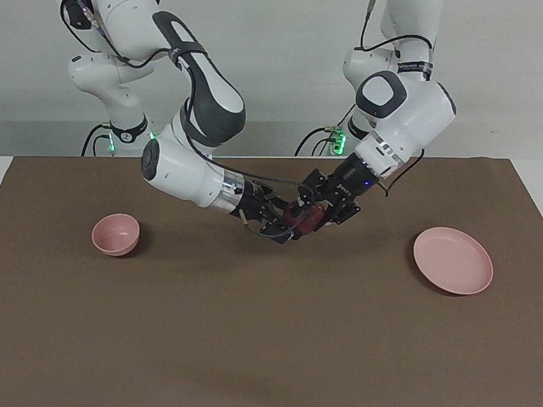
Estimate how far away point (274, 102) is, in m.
1.843
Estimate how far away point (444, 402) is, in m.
0.819
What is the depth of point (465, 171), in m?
1.215
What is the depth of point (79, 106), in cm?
183.8
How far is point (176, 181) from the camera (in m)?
0.652
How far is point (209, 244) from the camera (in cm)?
104.5
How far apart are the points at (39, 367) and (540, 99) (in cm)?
229.7
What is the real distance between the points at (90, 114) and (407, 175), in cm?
145.9
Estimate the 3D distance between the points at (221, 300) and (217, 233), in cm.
20.1
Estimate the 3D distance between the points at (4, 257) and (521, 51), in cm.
208.2
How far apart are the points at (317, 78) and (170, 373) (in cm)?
142.7
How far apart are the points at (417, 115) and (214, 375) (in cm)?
64.7
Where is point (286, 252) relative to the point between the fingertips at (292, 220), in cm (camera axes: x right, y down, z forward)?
0.8, 8.0, 18.5
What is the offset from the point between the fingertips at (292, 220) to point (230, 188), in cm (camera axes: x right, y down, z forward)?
-13.2, -5.5, -15.1
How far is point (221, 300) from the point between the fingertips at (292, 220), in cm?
27.0
